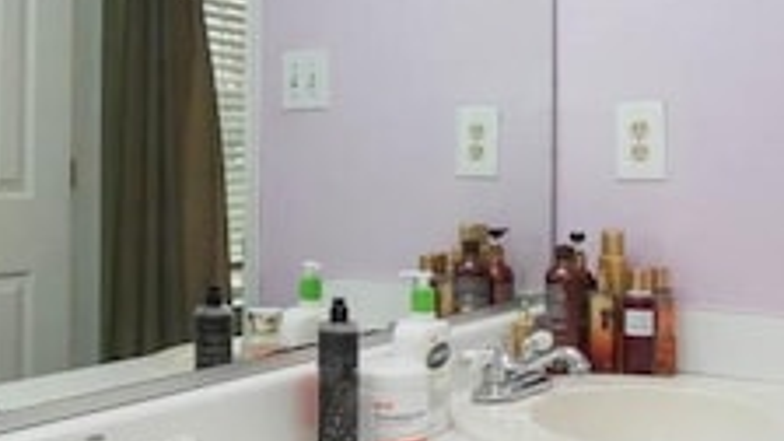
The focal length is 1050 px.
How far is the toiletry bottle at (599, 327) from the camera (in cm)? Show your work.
Edges: (601, 269), (601, 373)
True size ≈ 15.9 cm
Size in pixels = 373 - 269 = 104 px
Distance = focal length * true size / size in pixels = 1050 * 15.9 / 104 = 160.5 cm
